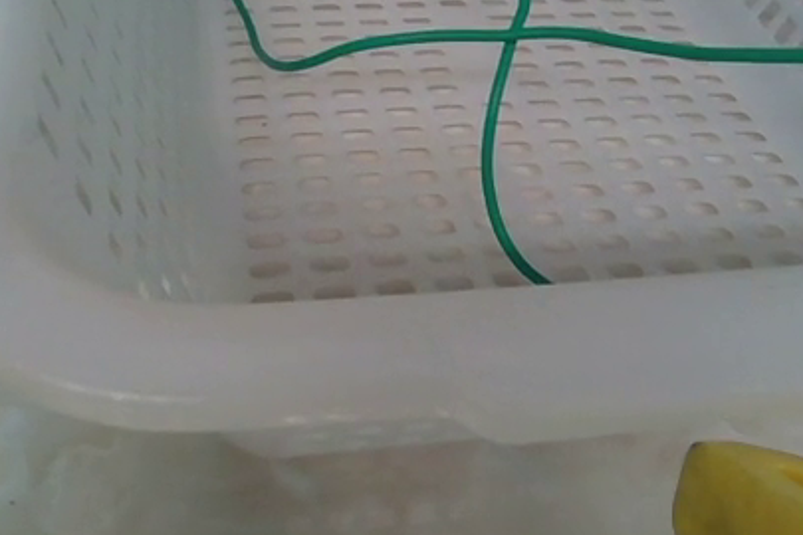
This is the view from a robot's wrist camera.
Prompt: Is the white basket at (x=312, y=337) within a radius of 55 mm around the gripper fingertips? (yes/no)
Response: Yes.

